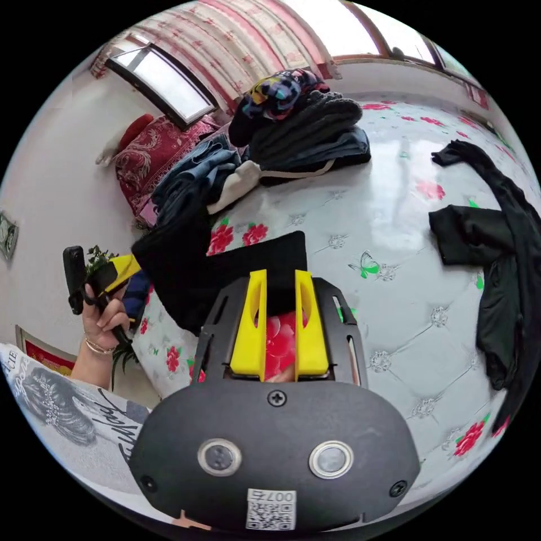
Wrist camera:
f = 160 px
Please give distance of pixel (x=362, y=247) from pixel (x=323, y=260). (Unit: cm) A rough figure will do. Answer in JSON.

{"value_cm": 8}

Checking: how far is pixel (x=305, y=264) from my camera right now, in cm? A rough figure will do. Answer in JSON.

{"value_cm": 32}

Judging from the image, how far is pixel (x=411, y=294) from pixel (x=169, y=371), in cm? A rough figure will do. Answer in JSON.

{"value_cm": 65}

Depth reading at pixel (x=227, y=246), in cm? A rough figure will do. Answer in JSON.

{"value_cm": 49}

